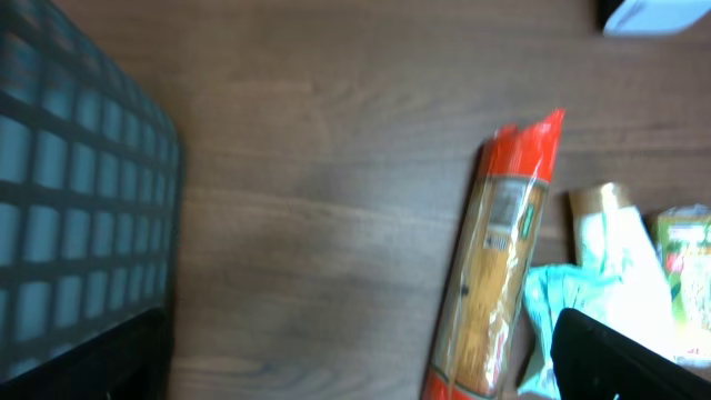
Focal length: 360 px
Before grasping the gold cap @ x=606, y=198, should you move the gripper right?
yes
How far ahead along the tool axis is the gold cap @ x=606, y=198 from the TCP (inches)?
~8.8 inches
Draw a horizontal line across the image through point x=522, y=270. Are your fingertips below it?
yes
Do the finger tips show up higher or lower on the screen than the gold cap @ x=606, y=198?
lower
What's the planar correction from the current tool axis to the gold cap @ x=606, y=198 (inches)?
right by 8.9 inches, down by 2.7 inches
